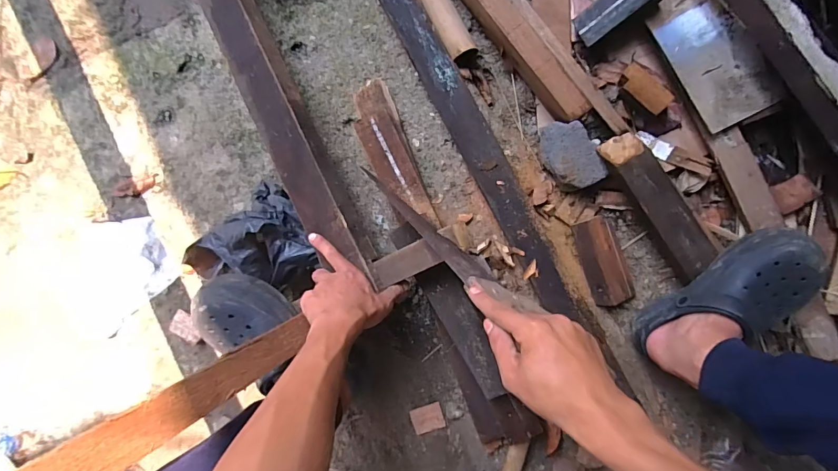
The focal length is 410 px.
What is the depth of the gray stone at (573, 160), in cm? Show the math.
Endpoints: (553, 121), (583, 189)
Physical span ≈ 12.0 cm
Apparent span = sqrt((583 - 553)^2 + (189 - 121)^2) = 74 px
Depth = focal length * physical span / apparent span = 410 * 12.0 / 74 = 66.5 cm
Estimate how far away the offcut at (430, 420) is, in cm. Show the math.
Endpoints: (412, 424), (443, 413)
Physical span ≈ 5.7 cm
Apparent span = sqrt((443 - 412)^2 + (424 - 413)^2) = 33 px
Depth = focal length * physical span / apparent span = 410 * 5.7 / 33 = 70.8 cm
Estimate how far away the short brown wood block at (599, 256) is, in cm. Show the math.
Endpoints: (587, 220), (618, 305)
Physical span ≈ 14.9 cm
Apparent span = sqrt((618 - 587)^2 + (305 - 220)^2) = 90 px
Depth = focal length * physical span / apparent span = 410 * 14.9 / 90 = 67.9 cm
